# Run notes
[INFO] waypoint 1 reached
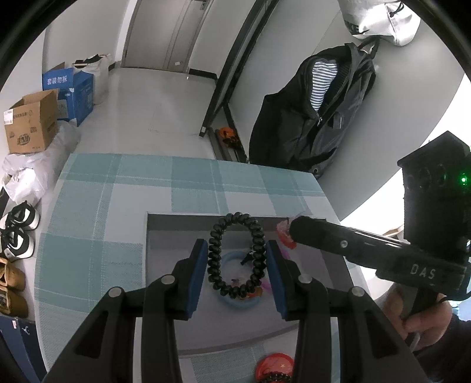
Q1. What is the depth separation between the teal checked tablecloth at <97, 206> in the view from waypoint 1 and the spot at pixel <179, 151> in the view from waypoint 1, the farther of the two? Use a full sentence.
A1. Relative to the camera, the spot at pixel <179, 151> in the view from waypoint 1 is deeper than the teal checked tablecloth at <97, 206> in the view from waypoint 1 by 72.1 centimeters.

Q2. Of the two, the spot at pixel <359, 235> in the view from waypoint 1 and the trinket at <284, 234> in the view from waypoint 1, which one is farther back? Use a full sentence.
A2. Between the spot at pixel <359, 235> in the view from waypoint 1 and the trinket at <284, 234> in the view from waypoint 1, the object deeper in the scene is the trinket at <284, 234> in the view from waypoint 1.

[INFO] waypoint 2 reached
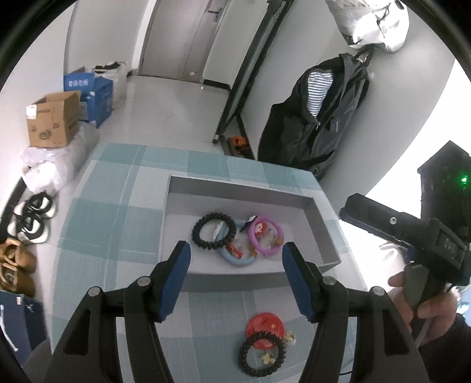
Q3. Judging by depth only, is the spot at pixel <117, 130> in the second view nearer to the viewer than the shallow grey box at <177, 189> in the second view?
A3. nope

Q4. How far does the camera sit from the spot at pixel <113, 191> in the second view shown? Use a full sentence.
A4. The distance from the camera to the spot at pixel <113, 191> in the second view shown is 19.7 centimeters.

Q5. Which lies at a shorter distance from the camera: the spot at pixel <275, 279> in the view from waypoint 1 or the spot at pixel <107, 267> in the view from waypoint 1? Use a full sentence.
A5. Comparing how far the spot at pixel <275, 279> in the view from waypoint 1 and the spot at pixel <107, 267> in the view from waypoint 1 are from the camera, the nearer is the spot at pixel <275, 279> in the view from waypoint 1.

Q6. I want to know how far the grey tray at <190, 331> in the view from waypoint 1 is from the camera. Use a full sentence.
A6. In camera coordinates, the grey tray at <190, 331> in the view from waypoint 1 has a depth of 12.3 centimeters.

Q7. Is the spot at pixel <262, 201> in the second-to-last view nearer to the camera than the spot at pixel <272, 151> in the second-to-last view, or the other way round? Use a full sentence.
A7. When the spot at pixel <272, 151> in the second-to-last view and the spot at pixel <262, 201> in the second-to-last view are compared by distance to the camera, the closer is the spot at pixel <262, 201> in the second-to-last view.

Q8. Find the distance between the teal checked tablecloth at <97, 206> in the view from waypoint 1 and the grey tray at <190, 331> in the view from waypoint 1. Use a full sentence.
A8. The Euclidean distance from the teal checked tablecloth at <97, 206> in the view from waypoint 1 to the grey tray at <190, 331> in the view from waypoint 1 measures 15.7 centimeters.

